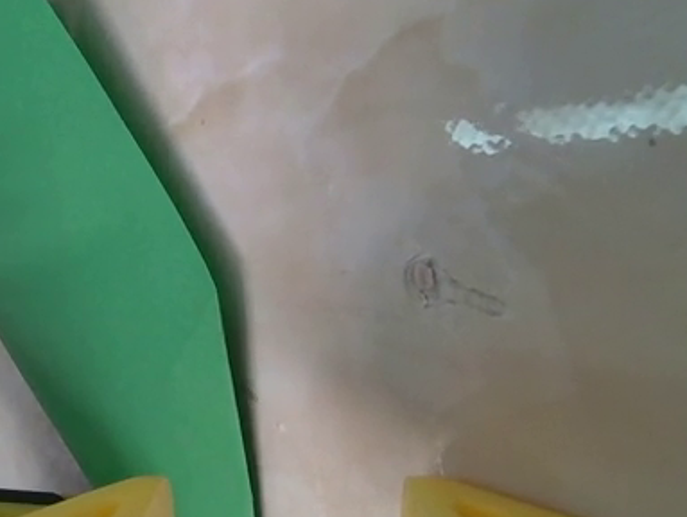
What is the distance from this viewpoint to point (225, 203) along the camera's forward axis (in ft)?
0.376

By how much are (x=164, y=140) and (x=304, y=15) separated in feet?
0.139

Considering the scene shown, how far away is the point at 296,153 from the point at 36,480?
0.178m

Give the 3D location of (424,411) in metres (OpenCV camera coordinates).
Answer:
(0.010, 0.020, 0.093)

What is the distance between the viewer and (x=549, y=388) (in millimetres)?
79

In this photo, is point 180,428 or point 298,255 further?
point 180,428

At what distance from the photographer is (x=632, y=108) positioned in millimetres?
66

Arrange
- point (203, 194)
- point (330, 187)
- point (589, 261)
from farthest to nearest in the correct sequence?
point (203, 194)
point (330, 187)
point (589, 261)

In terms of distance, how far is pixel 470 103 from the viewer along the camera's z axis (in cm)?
7.8

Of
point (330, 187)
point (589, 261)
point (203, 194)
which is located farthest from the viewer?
point (203, 194)

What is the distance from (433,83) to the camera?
81 mm

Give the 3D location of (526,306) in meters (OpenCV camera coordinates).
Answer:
(0.020, 0.005, 0.079)

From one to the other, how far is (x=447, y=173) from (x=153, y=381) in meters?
0.084

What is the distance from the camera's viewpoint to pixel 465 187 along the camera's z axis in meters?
0.081

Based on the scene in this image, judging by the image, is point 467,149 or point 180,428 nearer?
point 467,149

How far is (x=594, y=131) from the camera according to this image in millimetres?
69

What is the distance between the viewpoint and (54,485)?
0.696 feet

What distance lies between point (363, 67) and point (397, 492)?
0.191 ft

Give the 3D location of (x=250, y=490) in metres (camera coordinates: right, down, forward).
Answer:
(-0.017, 0.041, 0.126)

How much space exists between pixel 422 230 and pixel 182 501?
9.0 centimetres

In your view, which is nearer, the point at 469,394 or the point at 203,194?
the point at 469,394

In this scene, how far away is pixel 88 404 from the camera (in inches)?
6.43

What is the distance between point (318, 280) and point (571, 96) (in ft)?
0.150
